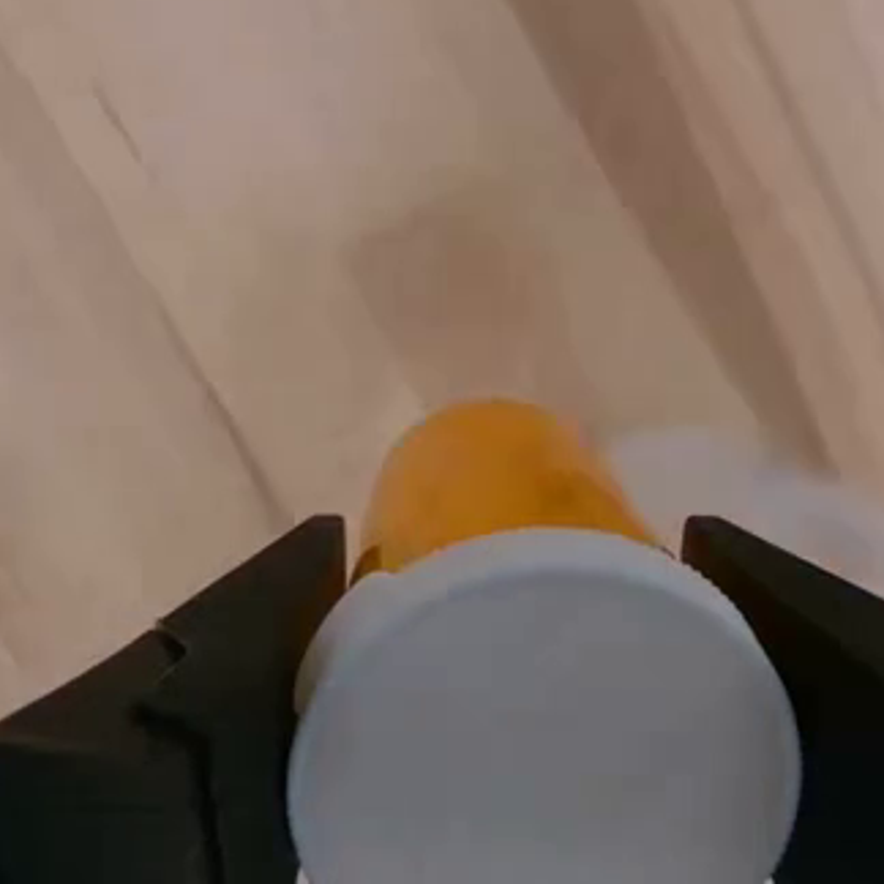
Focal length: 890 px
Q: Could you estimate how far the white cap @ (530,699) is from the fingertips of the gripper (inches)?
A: 1.2 inches
